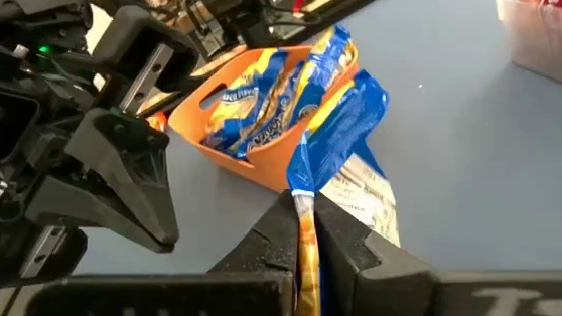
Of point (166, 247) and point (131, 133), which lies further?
point (131, 133)

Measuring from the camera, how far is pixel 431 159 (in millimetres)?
267

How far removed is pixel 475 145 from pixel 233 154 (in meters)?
0.204

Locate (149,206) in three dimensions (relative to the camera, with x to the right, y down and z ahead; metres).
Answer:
(-0.066, 0.025, 0.165)

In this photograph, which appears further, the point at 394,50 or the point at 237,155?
the point at 394,50

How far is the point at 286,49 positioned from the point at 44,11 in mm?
197

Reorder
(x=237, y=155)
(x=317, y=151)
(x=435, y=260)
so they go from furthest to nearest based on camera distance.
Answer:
1. (x=237, y=155)
2. (x=435, y=260)
3. (x=317, y=151)

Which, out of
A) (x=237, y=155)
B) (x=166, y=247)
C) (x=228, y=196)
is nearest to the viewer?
(x=166, y=247)

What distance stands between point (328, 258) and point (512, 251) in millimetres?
171

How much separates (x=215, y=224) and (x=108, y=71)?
194 mm

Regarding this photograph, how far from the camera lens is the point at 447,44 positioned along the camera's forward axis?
37.2 centimetres

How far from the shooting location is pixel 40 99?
178 millimetres

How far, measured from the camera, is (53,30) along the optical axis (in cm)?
23.6

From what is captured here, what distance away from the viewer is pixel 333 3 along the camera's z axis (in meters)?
0.599

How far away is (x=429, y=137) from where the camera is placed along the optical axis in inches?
11.20

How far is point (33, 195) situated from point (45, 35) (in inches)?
4.94

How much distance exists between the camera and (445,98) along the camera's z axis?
311 mm

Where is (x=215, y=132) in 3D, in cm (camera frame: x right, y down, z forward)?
(-6.5, -2.5, 32.4)

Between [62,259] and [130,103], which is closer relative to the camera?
[130,103]

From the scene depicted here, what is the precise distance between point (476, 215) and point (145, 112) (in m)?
0.565

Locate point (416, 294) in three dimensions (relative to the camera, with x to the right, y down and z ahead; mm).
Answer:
(17, 17, 42)

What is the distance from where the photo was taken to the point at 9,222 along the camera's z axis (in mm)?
184

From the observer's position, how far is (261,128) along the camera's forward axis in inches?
11.72
